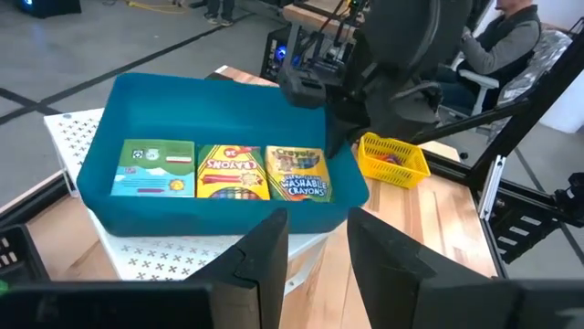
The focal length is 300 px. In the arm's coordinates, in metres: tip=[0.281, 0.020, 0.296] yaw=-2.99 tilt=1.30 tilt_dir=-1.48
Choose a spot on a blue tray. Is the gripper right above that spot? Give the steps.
Blue tray: at (219, 110)
Spot straight below the gripper: below the picture
Error right in the picture ≈ -0.079 m
Error up in the picture ≈ 0.243 m
Picture right, in the arm's axes = (cos(yaw), sin(yaw)) = (cos(-2.99), sin(-2.99)) = (-0.989, -0.151)
Picture up, in the arm's axes = (-sin(yaw), cos(yaw)) = (0.151, -0.989)
Move = error right * picture right + error up * picture up = -0.079 * (-0.989, -0.151) + 0.243 * (0.151, -0.989) = (0.115, -0.228) m
New position = tip + move = (0.281, 0.020) + (0.115, -0.228) = (0.396, -0.208) m
Length of the move = sqrt(0.115^2 + (-0.228)^2) = 0.255 m
Lined up (within 0.02 m)? 0.255 >= 0.02, so no
